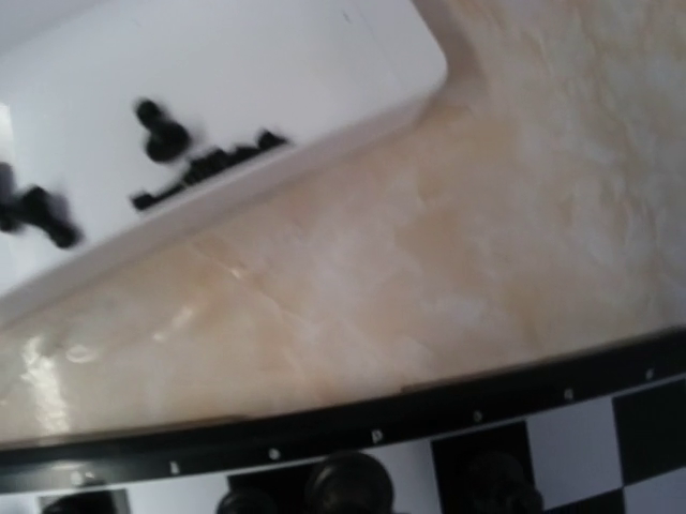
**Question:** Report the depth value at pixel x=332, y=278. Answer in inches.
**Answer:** 7.2 inches

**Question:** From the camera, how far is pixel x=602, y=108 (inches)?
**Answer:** 7.8 inches

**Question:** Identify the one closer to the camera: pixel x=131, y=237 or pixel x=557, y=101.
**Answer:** pixel x=131, y=237

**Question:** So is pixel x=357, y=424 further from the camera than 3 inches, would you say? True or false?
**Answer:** true

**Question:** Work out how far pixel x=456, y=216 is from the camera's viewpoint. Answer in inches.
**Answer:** 7.5 inches

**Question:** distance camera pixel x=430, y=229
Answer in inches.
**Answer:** 7.4 inches

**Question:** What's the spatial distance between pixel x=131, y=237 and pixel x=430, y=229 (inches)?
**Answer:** 3.9 inches

